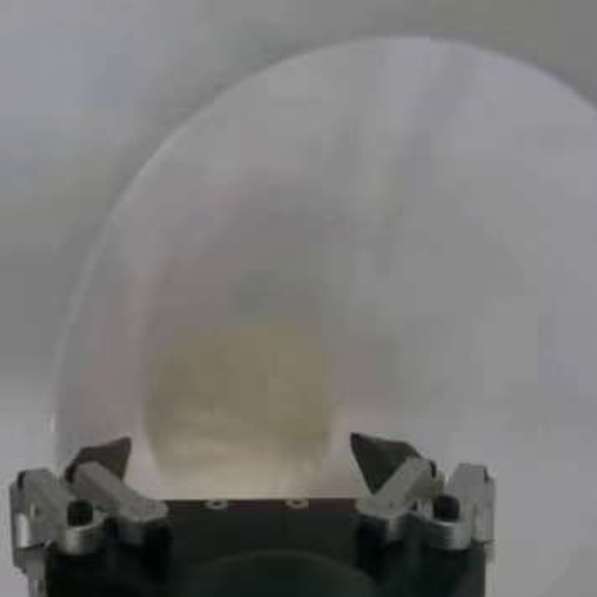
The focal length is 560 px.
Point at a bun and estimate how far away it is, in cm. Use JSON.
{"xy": [242, 392], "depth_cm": 24.6}
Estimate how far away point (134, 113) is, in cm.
23.6
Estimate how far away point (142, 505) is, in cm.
15.7
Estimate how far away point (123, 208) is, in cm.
21.5
